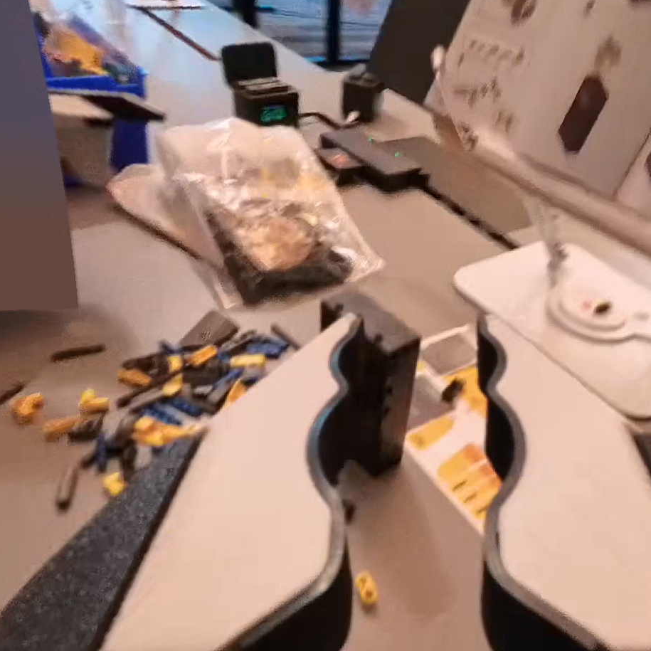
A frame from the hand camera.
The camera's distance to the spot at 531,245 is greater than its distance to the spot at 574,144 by 22.4 centimetres.
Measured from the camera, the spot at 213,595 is 7.0 centimetres away.
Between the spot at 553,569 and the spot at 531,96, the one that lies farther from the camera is the spot at 531,96.
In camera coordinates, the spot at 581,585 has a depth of 6.3 centimetres.
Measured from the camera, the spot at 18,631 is 7.0 centimetres away.
